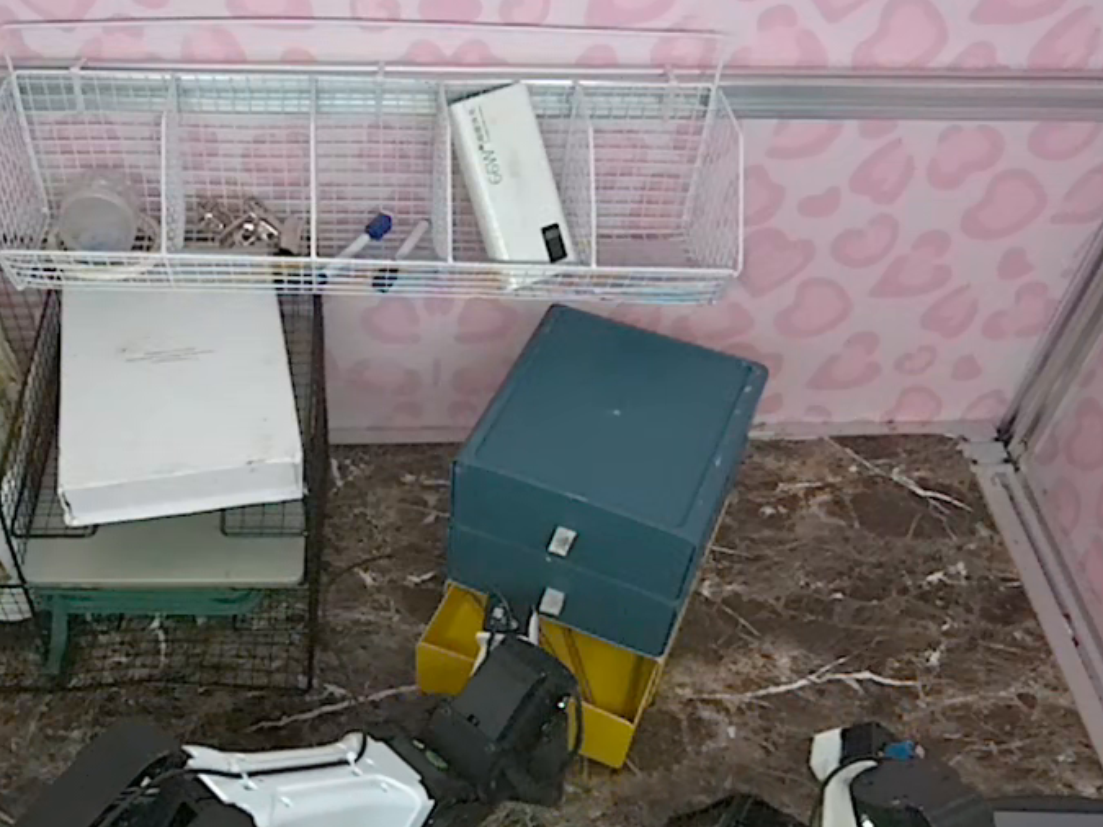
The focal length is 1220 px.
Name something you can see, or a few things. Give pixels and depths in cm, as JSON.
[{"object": "white small box", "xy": [522, 210], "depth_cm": 93.9}, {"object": "teal drawer cabinet", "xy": [616, 448], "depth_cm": 91.5}, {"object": "green stool frame", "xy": [58, 605], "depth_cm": 97.7}, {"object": "black wire file rack", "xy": [58, 486], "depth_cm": 86.4}, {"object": "white paper stack", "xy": [188, 406], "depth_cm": 91.1}]
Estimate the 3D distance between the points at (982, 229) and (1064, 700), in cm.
41.9
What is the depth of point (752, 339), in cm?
117.9
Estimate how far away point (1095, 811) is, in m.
0.976
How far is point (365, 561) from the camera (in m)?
1.137
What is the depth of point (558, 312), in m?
1.014
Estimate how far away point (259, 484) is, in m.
0.879
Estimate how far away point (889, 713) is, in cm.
102.6
